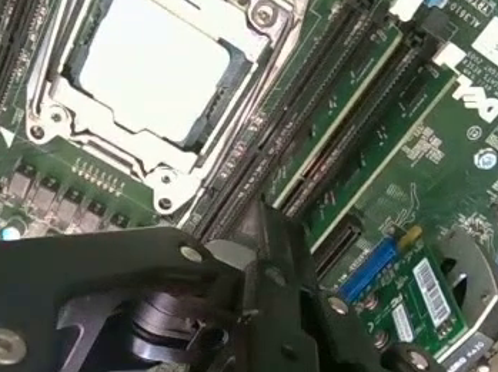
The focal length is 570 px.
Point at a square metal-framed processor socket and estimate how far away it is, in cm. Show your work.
Position in the image: (164, 47)
Endpoints: (45, 30), (259, 101)
Apparent span = sqrt((259 - 45)**2 + (101 - 30)**2) = 225 px
Real span ~ 7.8 cm
Depth = focal length * real span / apparent span = 570 * 7.8 / 225 = 19.8 cm
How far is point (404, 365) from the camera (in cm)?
12.0
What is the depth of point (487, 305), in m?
0.167
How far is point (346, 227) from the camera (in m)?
0.227
